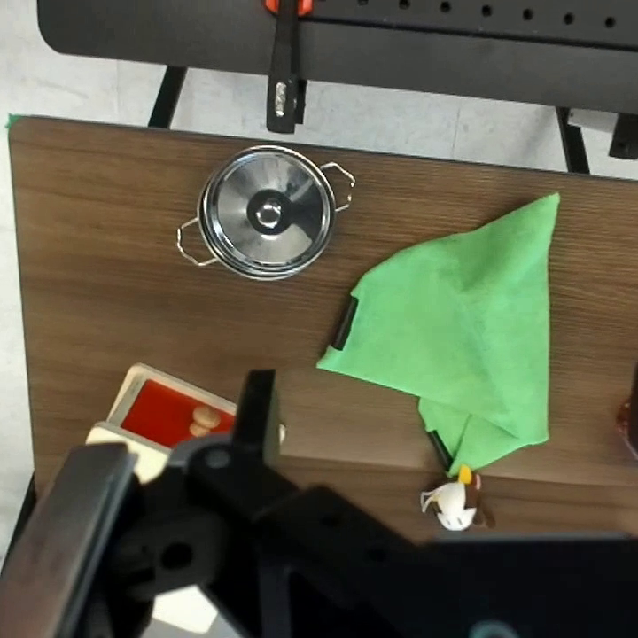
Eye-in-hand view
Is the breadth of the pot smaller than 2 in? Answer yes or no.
no
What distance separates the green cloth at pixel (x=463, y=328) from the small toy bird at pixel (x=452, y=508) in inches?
It's about 6.9 in.
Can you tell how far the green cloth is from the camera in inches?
Approximately 20.1 in.
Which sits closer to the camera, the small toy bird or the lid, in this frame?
Should be the lid.
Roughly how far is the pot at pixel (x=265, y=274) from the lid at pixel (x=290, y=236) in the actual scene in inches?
Roughly 1.6 in.
